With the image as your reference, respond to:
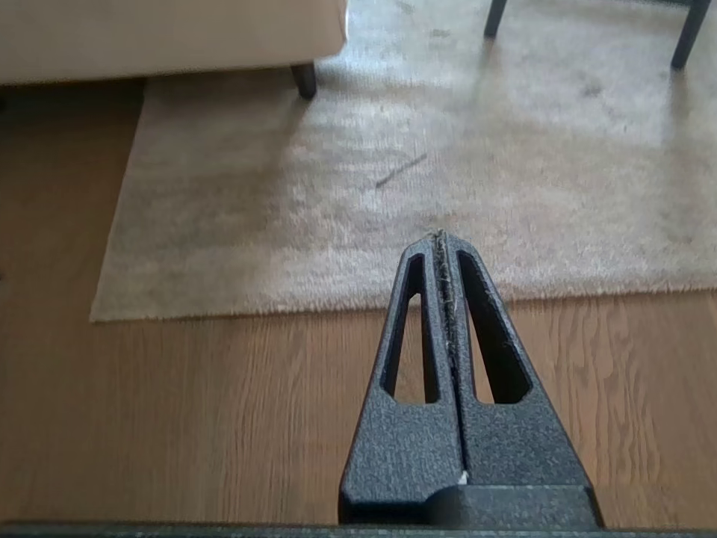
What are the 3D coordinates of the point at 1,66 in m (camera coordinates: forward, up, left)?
(0.827, 0.324, 0.570)

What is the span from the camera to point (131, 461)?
71.3cm

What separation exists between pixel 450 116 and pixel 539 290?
1.230ft

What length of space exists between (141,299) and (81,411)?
185 millimetres

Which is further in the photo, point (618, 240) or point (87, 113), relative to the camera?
point (87, 113)

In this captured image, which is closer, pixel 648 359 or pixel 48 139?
pixel 648 359

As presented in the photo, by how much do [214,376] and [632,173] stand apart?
2.509ft

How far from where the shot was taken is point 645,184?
78.2cm

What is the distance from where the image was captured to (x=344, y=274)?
78.2 cm

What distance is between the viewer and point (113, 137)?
38.52 inches

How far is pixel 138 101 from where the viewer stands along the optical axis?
1008mm

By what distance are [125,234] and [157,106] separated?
0.286 m

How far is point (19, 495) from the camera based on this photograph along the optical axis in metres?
0.716

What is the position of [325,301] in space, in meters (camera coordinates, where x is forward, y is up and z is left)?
(0.767, -0.052, 0.051)

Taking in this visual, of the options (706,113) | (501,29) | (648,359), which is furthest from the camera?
(501,29)

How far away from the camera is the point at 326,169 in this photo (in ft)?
2.872

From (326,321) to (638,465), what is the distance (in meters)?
0.484

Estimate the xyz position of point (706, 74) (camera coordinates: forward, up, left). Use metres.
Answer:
(0.864, 0.372, -0.663)

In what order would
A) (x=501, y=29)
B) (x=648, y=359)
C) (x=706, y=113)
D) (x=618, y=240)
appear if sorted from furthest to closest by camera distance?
(x=501, y=29)
(x=706, y=113)
(x=618, y=240)
(x=648, y=359)

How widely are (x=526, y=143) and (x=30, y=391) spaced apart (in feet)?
2.976

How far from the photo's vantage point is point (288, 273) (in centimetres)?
79.7

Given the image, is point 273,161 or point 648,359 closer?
point 648,359

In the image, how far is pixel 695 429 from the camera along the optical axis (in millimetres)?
618
